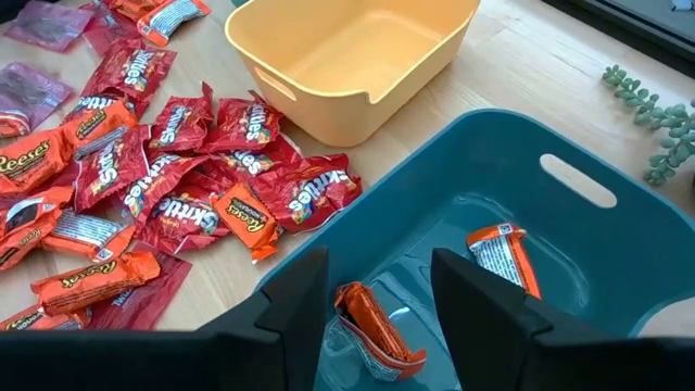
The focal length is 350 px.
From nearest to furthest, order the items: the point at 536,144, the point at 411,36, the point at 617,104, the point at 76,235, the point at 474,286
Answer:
the point at 474,286
the point at 536,144
the point at 76,235
the point at 617,104
the point at 411,36

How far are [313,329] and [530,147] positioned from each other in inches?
7.64

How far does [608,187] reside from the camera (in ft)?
0.636

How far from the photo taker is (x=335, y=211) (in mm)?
274

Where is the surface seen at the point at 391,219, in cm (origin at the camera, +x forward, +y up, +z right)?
(22.7, -1.4, 2.7)

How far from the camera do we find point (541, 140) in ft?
0.694

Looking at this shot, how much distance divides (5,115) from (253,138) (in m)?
0.258

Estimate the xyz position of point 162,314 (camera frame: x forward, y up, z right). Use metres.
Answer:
(0.248, -0.083, -0.132)

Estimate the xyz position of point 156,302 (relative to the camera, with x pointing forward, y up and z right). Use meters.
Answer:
(0.249, -0.075, -0.137)

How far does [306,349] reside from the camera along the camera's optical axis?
7.4cm

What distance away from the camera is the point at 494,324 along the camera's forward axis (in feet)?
0.230

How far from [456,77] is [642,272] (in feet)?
0.741

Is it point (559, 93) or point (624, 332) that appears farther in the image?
point (559, 93)

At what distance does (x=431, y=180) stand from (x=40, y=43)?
1.620ft

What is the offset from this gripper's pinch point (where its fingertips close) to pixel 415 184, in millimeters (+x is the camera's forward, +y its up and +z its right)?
(112, 27, 31)

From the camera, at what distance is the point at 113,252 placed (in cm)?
26.8

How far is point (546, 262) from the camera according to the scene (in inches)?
9.51

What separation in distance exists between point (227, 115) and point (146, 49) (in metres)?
0.152

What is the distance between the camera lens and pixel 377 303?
21.9cm

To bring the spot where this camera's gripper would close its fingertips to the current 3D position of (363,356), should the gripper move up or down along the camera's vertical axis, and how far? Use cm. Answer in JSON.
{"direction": "down", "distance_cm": 7.8}

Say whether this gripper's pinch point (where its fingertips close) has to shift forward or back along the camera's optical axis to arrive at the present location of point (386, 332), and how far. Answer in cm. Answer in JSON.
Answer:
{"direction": "forward", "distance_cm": 9.8}

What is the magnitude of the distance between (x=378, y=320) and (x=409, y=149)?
0.153 metres

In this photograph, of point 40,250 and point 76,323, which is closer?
point 76,323

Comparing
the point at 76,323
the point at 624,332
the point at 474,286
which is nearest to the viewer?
the point at 474,286

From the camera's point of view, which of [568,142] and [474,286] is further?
[568,142]

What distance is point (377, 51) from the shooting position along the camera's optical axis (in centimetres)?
36.6

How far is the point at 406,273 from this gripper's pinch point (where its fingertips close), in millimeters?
146
